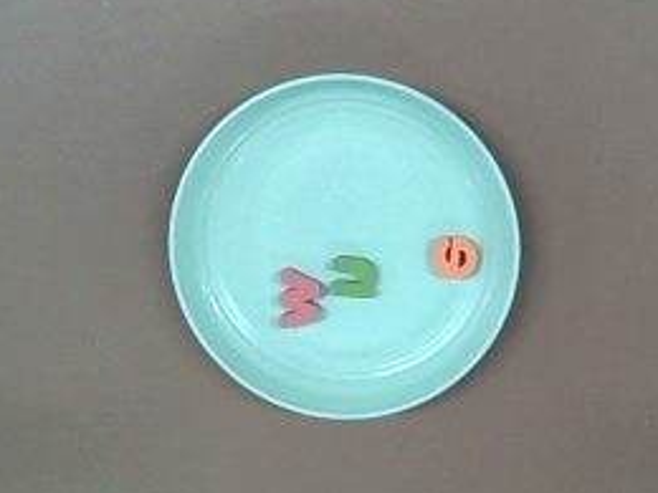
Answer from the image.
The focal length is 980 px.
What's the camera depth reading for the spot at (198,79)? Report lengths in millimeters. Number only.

576

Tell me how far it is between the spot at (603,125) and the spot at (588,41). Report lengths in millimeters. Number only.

48

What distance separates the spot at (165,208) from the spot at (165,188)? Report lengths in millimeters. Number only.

12

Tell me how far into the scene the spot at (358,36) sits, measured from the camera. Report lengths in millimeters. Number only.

558

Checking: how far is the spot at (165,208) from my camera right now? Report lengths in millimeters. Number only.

593

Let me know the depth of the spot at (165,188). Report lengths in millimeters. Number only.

591

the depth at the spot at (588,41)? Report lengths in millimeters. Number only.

540

